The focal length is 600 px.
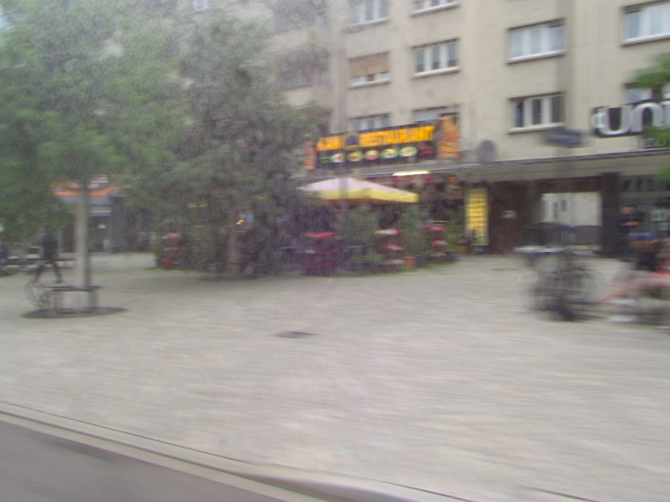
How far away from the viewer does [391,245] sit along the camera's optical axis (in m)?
18.5

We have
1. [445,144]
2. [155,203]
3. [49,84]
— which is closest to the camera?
[49,84]

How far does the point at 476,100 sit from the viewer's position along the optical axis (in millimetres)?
25648

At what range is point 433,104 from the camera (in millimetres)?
26606

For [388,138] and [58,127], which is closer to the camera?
[58,127]

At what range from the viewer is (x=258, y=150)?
1651cm

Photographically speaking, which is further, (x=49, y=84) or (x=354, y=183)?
(x=354, y=183)

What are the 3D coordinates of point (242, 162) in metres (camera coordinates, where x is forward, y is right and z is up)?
(16.16, -2.52, 2.33)

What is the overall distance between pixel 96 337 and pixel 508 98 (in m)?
20.8

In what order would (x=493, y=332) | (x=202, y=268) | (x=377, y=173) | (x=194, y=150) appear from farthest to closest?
(x=377, y=173) → (x=202, y=268) → (x=194, y=150) → (x=493, y=332)

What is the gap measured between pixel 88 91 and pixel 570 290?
30.2 ft

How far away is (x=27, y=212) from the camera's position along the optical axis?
71.9 ft

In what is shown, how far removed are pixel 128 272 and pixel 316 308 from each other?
11864 millimetres

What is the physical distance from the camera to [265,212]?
54.1 feet

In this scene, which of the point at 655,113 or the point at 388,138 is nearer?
the point at 655,113

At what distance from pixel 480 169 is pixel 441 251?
153 inches

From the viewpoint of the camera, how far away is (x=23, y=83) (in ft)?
33.3

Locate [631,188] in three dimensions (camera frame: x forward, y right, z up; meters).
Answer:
(27.47, 13.33, 2.73)

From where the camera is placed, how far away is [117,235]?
36.0 meters

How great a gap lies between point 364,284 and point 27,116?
8.87 m

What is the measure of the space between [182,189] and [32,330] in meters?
6.12

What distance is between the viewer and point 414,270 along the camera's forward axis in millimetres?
18890

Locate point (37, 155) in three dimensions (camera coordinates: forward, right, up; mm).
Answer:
(10946, -5589, 1735)
